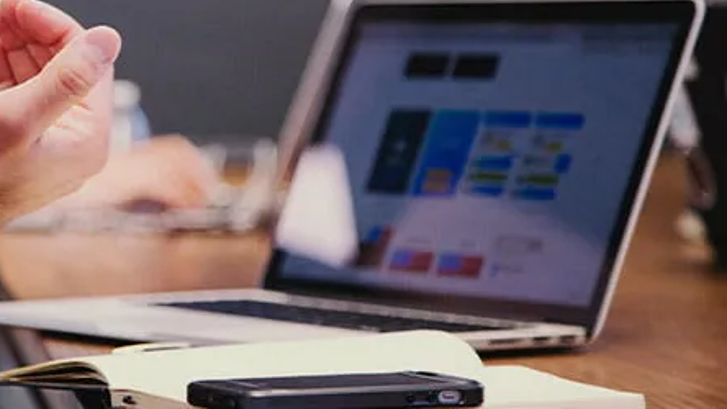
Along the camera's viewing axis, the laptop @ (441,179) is 5.1ft out.
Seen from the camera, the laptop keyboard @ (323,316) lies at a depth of 4.9ft.
